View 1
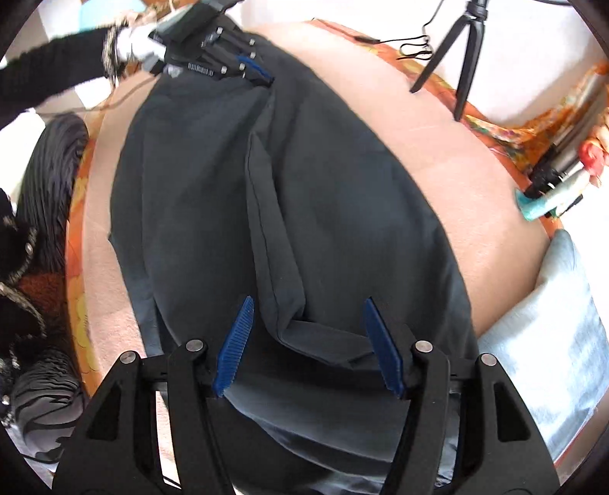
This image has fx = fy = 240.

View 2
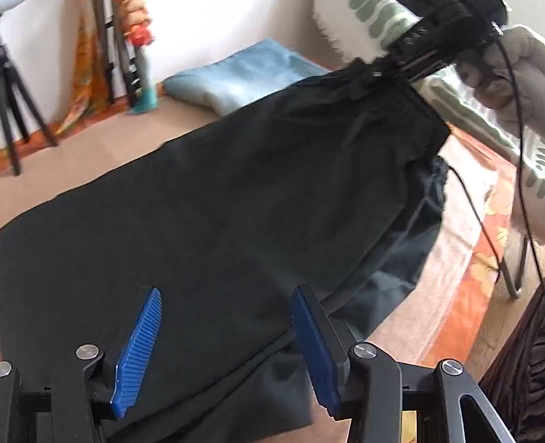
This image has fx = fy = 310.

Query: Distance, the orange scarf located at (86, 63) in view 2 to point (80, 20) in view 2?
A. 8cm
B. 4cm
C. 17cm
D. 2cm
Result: A.
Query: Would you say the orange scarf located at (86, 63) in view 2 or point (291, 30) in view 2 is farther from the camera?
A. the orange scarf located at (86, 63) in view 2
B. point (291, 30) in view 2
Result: B.
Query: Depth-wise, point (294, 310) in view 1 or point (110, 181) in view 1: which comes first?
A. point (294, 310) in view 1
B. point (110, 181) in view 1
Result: A.
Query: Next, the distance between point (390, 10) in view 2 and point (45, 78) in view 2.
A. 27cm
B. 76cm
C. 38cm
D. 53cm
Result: B.
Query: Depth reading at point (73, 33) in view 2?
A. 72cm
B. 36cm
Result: B.
